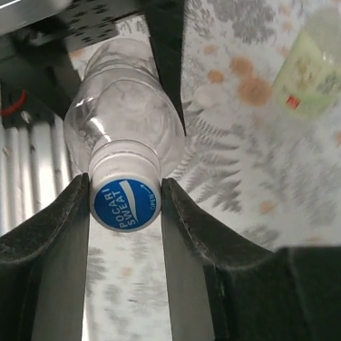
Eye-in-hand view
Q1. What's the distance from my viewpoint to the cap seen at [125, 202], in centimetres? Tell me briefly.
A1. The camera is 11.1 cm from the cap seen at [125, 202].

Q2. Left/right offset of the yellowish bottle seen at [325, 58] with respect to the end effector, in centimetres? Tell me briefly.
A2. Maybe 16.0 cm to the right.

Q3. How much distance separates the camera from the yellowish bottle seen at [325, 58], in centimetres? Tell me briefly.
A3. Estimated at 29.2 cm.

